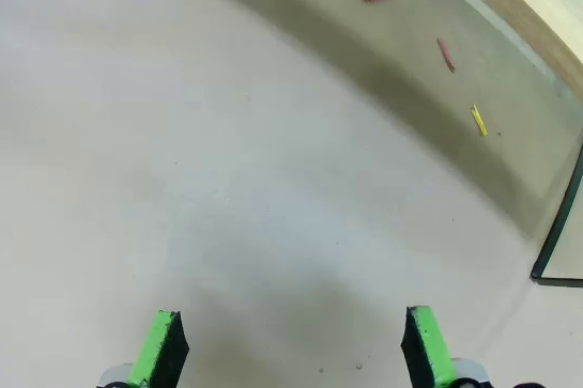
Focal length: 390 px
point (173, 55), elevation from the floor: 0.0 centimetres
